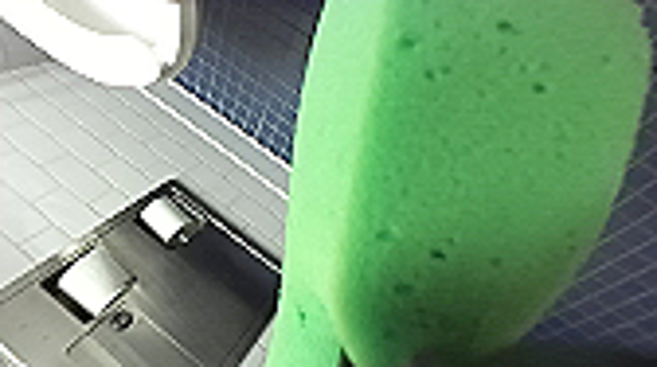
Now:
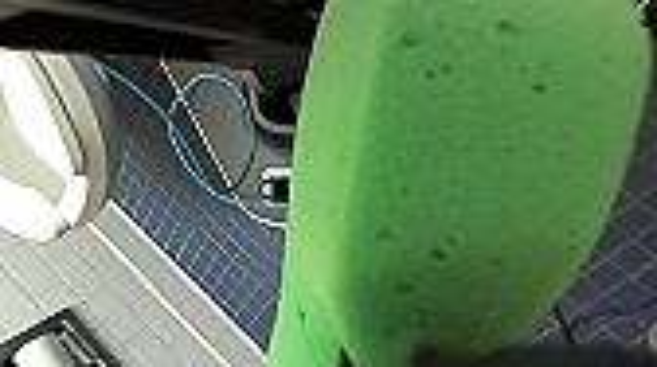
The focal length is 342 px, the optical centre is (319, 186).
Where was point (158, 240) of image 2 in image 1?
[235, 119]
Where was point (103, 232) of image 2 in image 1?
[185, 116]
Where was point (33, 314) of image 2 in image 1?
[145, 183]
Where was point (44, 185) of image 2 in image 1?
[137, 32]
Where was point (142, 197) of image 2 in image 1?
[213, 77]
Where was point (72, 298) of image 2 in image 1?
[174, 171]
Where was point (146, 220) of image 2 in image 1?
[221, 101]
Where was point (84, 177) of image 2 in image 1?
[176, 2]
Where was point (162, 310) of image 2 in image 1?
[253, 180]
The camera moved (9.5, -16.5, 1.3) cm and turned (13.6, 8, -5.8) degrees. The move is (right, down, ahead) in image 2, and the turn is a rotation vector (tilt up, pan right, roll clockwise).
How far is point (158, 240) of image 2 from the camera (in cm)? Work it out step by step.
In image 1: (235, 119)
Lens distortion: small
Corrected for the turn = (235, 119) rotated by (-13.6, -8, 5.8) degrees = (188, 189)
Disparity in y = 189 - 240 = -51 px
Pixels from centre = 189 - 186 = 3 px
Depth = (focal length * move down - pixels from centre * move ahead) / disparity = (342 * (-16.5) - 3 * 1.3) / (-51) = (-5643 - 3.9) / (-51) = -5646.9 / (-51) = 110.7 cm
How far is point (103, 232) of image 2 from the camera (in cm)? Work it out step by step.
In image 1: (185, 116)
Lens distortion: small
Corrected for the turn = (185, 116) rotated by (-13.6, -8, 5.8) degrees = (135, 180)
Disparity in y = 180 - 232 = -52 px
Pixels from centre = 180 - 186 = -6 px
Depth = (focal length * move down - pixels from centre * move ahead) / disparity = (342 * (-16.5) - (-6) * 1.3) / (-52) = (-5643 - (-7.8)) / (-52) = -5635.2 / (-52) = 108.4 cm
